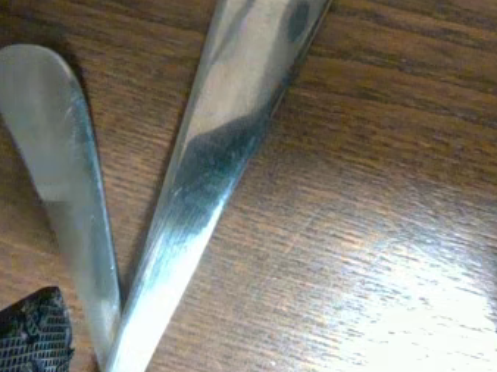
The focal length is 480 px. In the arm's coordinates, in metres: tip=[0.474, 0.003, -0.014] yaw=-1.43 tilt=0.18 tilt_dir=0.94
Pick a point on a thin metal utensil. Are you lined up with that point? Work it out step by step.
Thin metal utensil: pixel (31, 77)
Spot straight below the gripper: (293, 293)
Error right in the picture ≈ -0.051 m
Error up in the picture ≈ 0.046 m
Picture right, in the arm's axes = (cos(yaw), sin(yaw)) = (cos(-1.43), sin(-1.43)) = (0.140, -0.990)
Picture up, in the arm's axes = (-sin(yaw), cos(yaw)) = (0.990, 0.140)
Move = error right · picture right + error up · picture up = -0.051 · (0.140, -0.990) + 0.046 · (0.990, 0.140) = (0.038, 0.057) m
New position = tip + move = (0.474, 0.003) + (0.038, 0.057) = (0.512, 0.060) m
Length of the move = √(0.038² + 0.057²) = 0.069 m
Lined up (within 0.02 m)? 0.069 ≥ 0.02, so no
